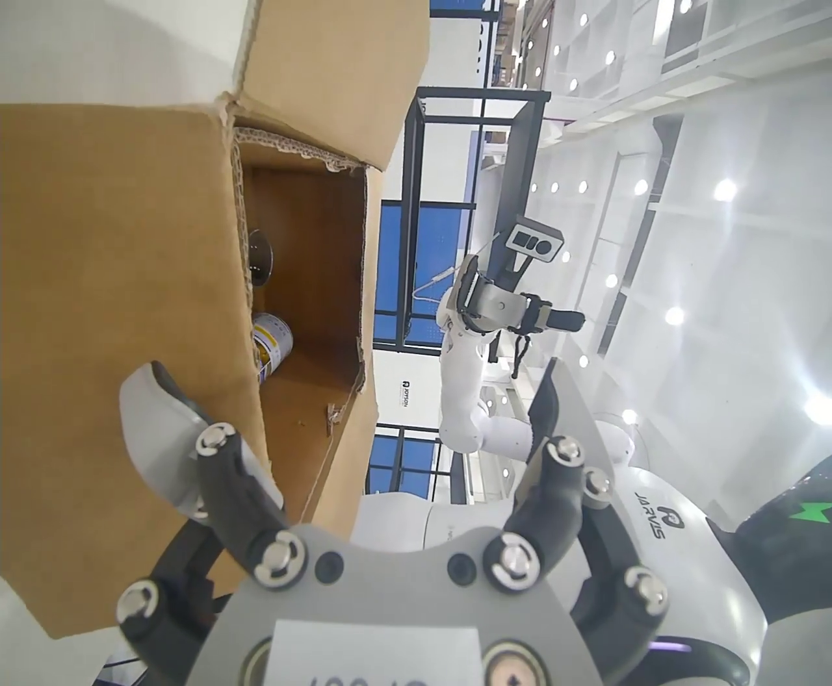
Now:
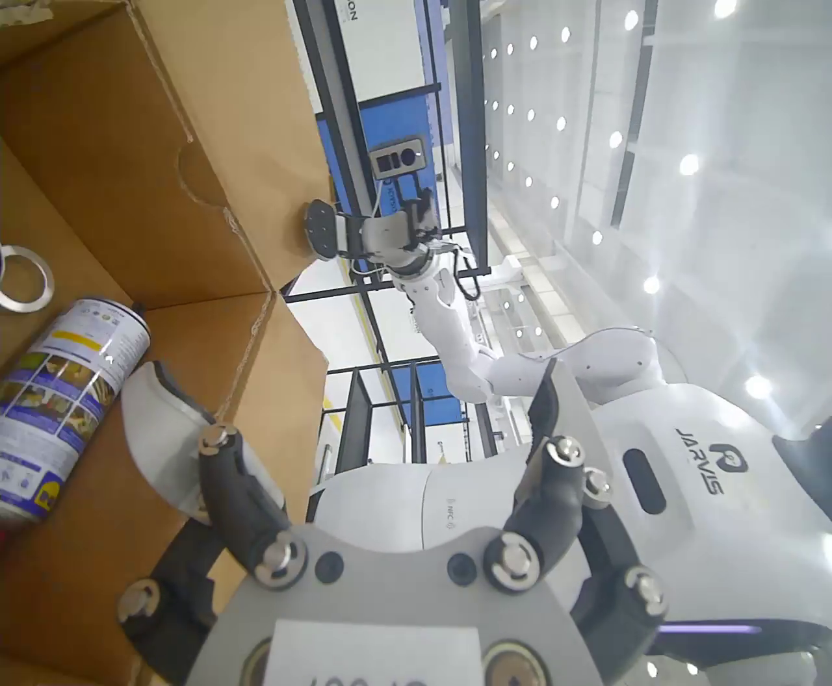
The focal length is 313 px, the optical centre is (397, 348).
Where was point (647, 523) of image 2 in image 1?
hidden
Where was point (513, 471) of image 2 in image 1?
[505, 513]
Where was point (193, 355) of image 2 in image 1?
[321, 349]
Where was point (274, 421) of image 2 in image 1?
[363, 408]
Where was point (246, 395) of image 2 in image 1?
[359, 383]
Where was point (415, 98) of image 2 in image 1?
[455, 210]
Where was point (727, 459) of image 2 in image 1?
[669, 518]
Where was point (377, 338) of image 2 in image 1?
hidden
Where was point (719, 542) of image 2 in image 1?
[660, 575]
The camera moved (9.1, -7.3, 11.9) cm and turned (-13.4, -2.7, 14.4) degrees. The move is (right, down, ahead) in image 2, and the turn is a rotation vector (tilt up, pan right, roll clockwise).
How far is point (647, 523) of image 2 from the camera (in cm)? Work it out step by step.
Same point in image 1: hidden, so can't triangulate
Depth ≈ 28.6 cm
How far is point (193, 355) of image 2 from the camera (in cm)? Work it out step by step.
Same point in image 1: (321, 349)
Lens distortion: small
Without the rotation = (321, 349) rotated by (13.4, 2.7, -14.4) degrees = (328, 293)
Shift in x = 328 - 193 = 135 px
Pixels from centre = 328 - 397 = -69 px
Depth = (focal length * move right - pixels from centre * move ahead) / shift = (313 * 9.1 - (-69) * 11.9) / 135 = (2848.3 - (-821.1)) / 135 = 3669.4 / 135 = 27.2 cm
